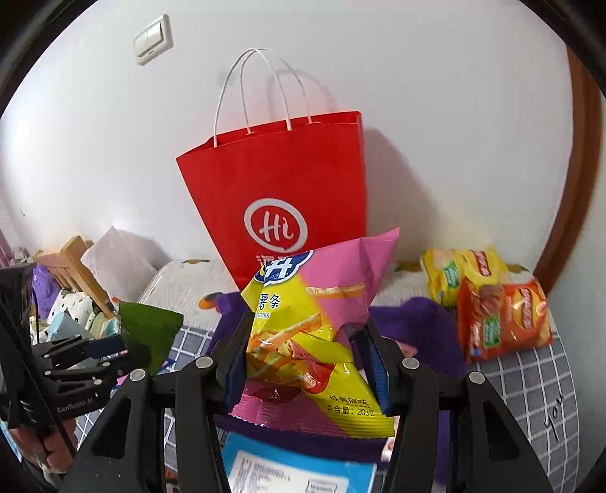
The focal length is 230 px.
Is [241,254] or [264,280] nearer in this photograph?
[264,280]

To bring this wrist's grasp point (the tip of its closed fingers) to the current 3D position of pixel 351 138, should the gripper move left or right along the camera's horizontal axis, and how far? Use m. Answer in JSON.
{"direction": "right", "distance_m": 0.042}

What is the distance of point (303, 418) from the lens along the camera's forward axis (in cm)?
8.2

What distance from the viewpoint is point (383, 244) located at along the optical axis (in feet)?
0.325

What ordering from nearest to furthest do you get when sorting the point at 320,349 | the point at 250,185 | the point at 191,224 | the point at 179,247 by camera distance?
the point at 320,349, the point at 250,185, the point at 191,224, the point at 179,247

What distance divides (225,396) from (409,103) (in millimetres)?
373

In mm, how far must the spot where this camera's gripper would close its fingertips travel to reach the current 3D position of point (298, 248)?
185

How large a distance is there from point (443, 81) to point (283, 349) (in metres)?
0.378

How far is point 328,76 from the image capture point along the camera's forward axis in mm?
253

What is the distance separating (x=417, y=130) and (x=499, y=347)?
0.334m

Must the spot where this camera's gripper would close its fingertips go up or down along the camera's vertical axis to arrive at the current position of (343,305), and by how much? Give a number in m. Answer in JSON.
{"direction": "up", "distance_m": 0.019}

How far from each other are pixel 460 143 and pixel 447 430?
1.281ft

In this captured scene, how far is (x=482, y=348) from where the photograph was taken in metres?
0.230

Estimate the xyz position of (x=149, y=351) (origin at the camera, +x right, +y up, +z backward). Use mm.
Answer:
(-140, -82, -160)

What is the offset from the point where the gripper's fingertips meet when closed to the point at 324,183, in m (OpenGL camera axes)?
(0.016, 0.116, -0.110)

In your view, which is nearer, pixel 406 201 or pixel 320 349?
pixel 320 349

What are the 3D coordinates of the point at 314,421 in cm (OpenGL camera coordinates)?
(0.3, -6.7, -7.9)

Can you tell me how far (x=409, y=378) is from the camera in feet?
0.221

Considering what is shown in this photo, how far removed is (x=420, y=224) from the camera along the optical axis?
1.253 feet

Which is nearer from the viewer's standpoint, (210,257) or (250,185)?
(250,185)

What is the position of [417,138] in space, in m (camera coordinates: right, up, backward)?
(0.166, 0.180, -0.289)

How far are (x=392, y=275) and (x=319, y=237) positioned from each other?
0.621 feet

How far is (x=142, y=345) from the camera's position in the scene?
15.7 cm

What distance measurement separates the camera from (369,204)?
378 millimetres

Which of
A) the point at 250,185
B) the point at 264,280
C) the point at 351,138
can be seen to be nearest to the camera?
the point at 264,280

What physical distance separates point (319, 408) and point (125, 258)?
609mm

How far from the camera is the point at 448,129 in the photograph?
26.5cm
